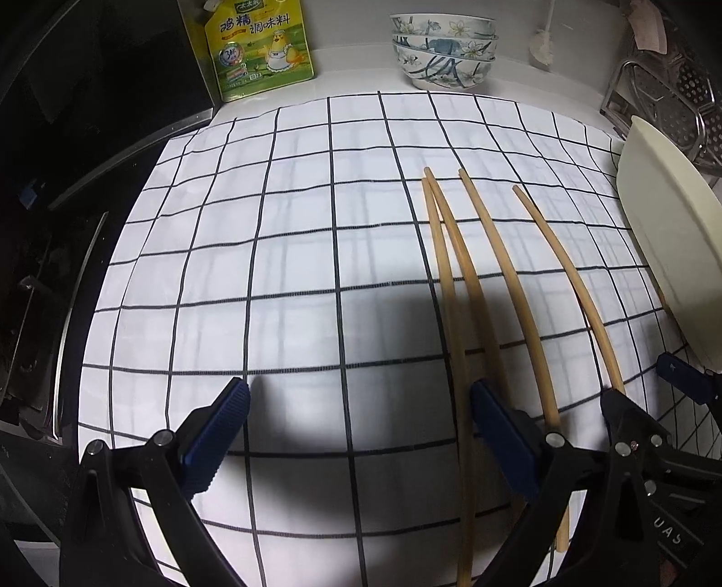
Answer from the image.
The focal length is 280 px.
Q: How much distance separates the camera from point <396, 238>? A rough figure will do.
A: 6in
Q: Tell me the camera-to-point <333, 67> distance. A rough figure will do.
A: 12in
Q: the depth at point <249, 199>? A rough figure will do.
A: 7in
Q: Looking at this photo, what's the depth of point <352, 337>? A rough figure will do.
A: 5in
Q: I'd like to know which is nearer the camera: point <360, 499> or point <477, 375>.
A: Point <360, 499>
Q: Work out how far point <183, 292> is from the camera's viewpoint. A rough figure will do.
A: 6in
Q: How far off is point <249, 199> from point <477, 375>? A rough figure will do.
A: 7in
